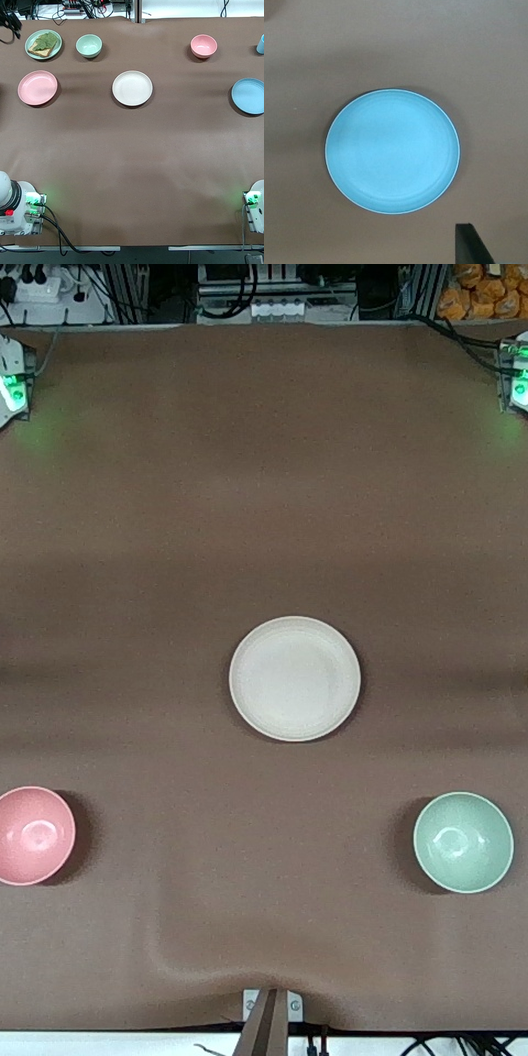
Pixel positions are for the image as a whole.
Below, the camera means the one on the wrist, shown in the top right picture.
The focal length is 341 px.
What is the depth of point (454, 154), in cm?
52.2
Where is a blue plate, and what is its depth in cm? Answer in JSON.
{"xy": [392, 150], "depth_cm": 52.8}
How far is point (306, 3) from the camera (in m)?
0.481
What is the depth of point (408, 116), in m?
0.516
